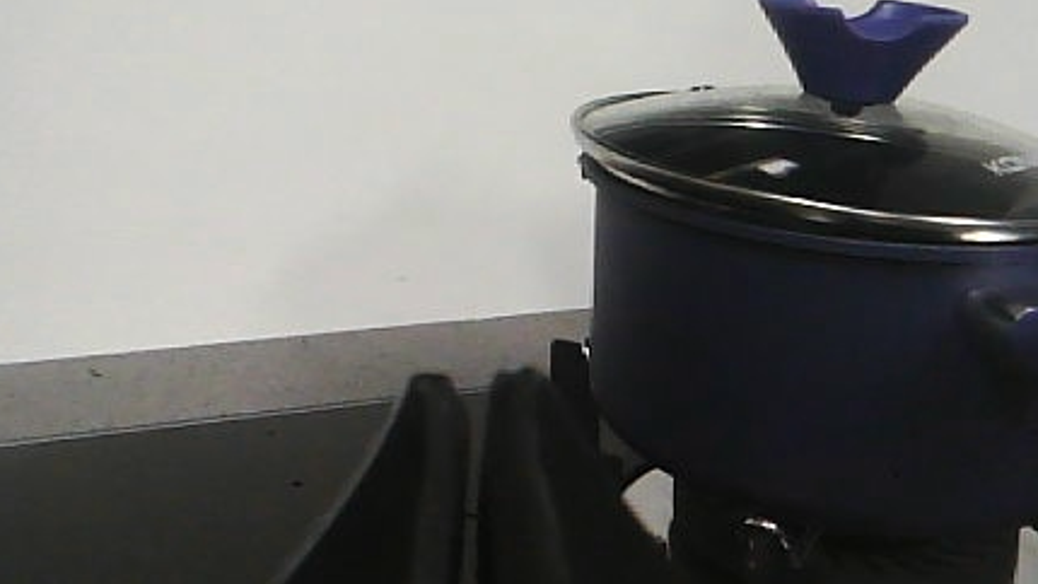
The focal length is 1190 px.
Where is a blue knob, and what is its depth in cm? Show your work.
Pixel: (855, 61)
Opposite edges: (856, 110), (863, 14)
Apparent span = sqrt((863 - 856)**2 + (110 - 14)**2) = 96 px
Real span ~ 2.9 cm
Distance = focal length * real span / apparent span = 1190 * 2.9 / 96 = 35.9 cm
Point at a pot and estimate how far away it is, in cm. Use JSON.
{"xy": [872, 324], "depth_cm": 30.5}
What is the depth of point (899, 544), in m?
0.325
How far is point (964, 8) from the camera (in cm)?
68.9
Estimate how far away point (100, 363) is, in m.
0.575
